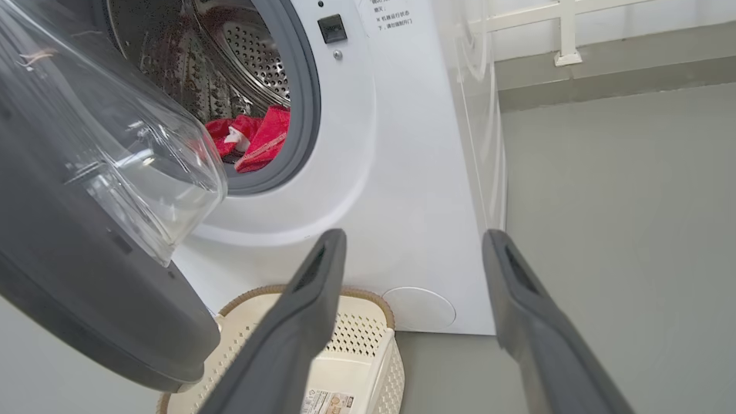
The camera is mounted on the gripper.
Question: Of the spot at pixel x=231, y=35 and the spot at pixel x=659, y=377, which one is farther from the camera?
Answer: spot at pixel x=231, y=35

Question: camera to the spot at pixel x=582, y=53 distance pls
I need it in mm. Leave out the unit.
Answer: 1145

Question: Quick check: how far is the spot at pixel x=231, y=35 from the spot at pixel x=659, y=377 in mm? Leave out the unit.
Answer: 930

